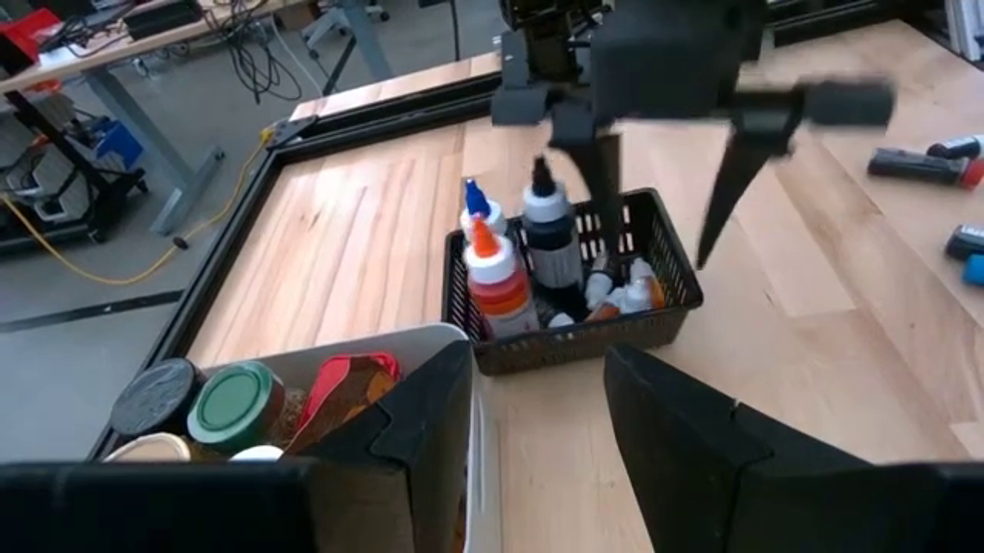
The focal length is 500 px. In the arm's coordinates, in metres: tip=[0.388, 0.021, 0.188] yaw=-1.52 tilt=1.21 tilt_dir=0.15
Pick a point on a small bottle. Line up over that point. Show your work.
Small bottle: pixel (500, 291)
Going straight down, the gripper lands: below the picture
Gap right in the picture ~ -0.036 m
Gap up in the picture ~ 0.140 m
Picture right, in the arm's axes = (cos(yaw), sin(yaw)) = (cos(-1.52), sin(-1.52)) = (0.051, -0.999)
Picture up, in the arm's axes = (-sin(yaw), cos(yaw)) = (0.999, 0.051)
Move = gap right * picture right + gap up * picture up = -0.036 * (0.051, -0.999) + 0.140 * (0.999, 0.051) = (0.138, 0.043) m
New position = tip + move = (0.388, 0.021) + (0.138, 0.043) = (0.526, 0.064) m
Length of the move = sqrt(0.138**2 + 0.043**2) = 0.145 m
Lined up before moving (within 0.02 m)? 0.145 >= 0.02, so no
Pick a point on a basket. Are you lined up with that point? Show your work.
Basket: pixel (555, 346)
Going straight down, the gripper lands: below the picture
Gap right in the picture ~ -0.013 m
Gap up in the picture ~ 0.135 m
Picture right, in the arm's axes = (cos(yaw), sin(yaw)) = (cos(-1.52), sin(-1.52)) = (0.051, -0.999)
Picture up, in the arm's axes = (-sin(yaw), cos(yaw)) = (0.999, 0.051)
Move = gap right * picture right + gap up * picture up = -0.013 * (0.051, -0.999) + 0.135 * (0.999, 0.051) = (0.134, 0.020) m
New position = tip + move = (0.388, 0.021) + (0.134, 0.020) = (0.522, 0.041) m
Length of the move = sqrt(0.134**2 + 0.020**2) = 0.135 m
Lined up (within 0.02 m)? 0.135 >= 0.02, so no
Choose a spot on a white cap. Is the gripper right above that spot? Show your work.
White cap: pixel (637, 301)
Going straight down, the gripper lands: below the picture
Gap right in the picture ~ 0.041 m
Gap up in the picture ~ 0.151 m
Picture right, in the arm's axes = (cos(yaw), sin(yaw)) = (cos(-1.52), sin(-1.52)) = (0.051, -0.999)
Picture up, in the arm's axes = (-sin(yaw), cos(yaw)) = (0.999, 0.051)
Move = gap right * picture right + gap up * picture up = 0.041 * (0.051, -0.999) + 0.151 * (0.999, 0.051) = (0.153, -0.033) m
New position = tip + move = (0.388, 0.021) + (0.153, -0.033) = (0.541, -0.012) m
Length of the move = sqrt(0.153**2 + (-0.033)**2) = 0.157 m
Lined up (within 0.02 m)? 0.157 >= 0.02, so no
